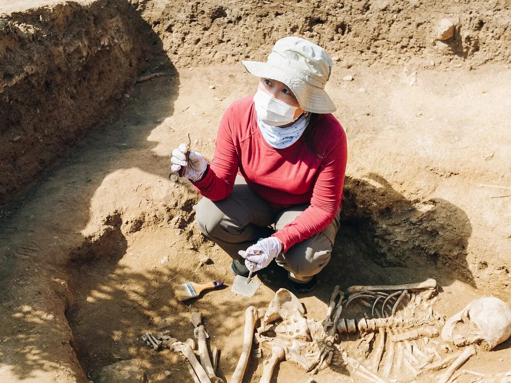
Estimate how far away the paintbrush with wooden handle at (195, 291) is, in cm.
379.3
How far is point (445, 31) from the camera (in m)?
4.824
